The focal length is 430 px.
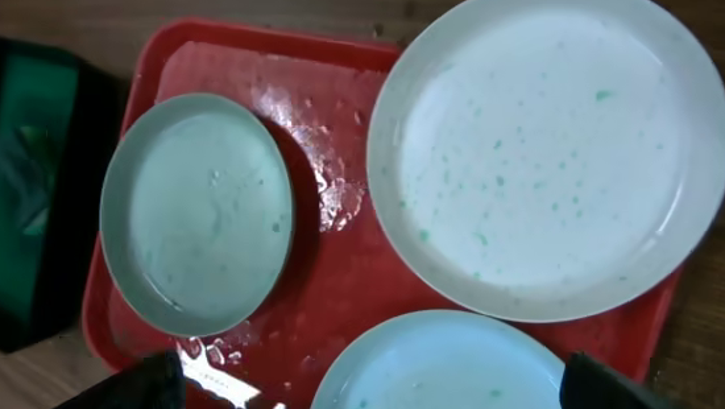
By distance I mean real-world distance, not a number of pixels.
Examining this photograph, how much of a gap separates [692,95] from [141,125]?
373mm

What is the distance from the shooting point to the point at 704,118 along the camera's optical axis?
0.201 metres

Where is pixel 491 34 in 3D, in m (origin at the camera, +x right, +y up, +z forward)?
(0.075, 0.098, 0.248)

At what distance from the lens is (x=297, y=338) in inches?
12.21

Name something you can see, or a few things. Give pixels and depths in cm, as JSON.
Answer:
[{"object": "tray", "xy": [336, 268], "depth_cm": 30.2}]

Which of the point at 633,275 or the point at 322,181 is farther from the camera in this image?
the point at 322,181

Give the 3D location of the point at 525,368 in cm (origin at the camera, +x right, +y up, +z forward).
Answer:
(9.5, -9.6, 24.4)

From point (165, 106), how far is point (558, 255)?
308 millimetres

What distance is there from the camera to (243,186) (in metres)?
0.332

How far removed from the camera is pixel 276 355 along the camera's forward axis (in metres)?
0.316

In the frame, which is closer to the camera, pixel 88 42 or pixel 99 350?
pixel 99 350

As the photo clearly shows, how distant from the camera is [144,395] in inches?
3.14

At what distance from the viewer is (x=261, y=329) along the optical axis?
1.056ft

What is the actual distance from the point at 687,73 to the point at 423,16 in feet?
0.529

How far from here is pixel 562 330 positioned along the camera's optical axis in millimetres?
246

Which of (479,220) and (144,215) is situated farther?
(144,215)

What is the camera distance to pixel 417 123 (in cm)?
27.2

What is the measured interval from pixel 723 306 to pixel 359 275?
0.688 feet
